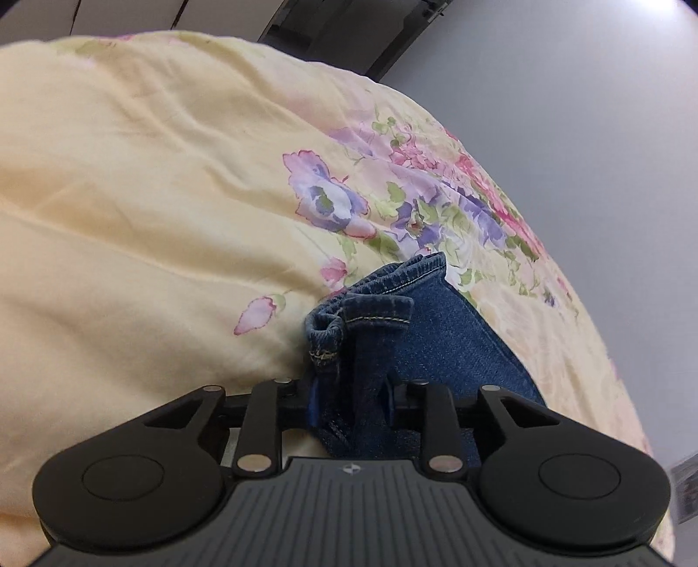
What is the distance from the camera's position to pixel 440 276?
224 millimetres

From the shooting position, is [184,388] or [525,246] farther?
[525,246]

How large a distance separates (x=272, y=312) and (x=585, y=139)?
1.864 meters

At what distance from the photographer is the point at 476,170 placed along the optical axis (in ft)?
1.813

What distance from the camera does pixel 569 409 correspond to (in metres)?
0.290

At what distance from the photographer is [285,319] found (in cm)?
13.9

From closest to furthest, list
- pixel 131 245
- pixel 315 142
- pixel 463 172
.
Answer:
pixel 131 245, pixel 315 142, pixel 463 172

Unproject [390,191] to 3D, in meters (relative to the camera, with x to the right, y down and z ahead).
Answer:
(0.036, -0.087, 0.277)

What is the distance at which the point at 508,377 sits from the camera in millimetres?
221

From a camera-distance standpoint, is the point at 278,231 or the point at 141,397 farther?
the point at 278,231

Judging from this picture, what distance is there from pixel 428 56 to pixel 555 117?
87.4cm

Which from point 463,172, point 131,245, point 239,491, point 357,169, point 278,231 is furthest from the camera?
point 463,172

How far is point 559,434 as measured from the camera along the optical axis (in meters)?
0.062

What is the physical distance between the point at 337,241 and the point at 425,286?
2.48 inches

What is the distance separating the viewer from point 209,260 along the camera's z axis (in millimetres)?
127

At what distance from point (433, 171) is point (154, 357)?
39.7 centimetres

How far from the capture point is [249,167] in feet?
0.571

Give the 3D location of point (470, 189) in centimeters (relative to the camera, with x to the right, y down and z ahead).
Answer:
(17.5, -14.7, 43.4)

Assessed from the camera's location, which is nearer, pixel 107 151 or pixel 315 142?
pixel 107 151

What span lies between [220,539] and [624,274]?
1.922 m

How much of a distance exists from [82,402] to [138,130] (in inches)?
5.30

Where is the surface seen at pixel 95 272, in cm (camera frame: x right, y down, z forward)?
(-8.7, -0.6, 8.6)

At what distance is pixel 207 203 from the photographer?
0.140 metres
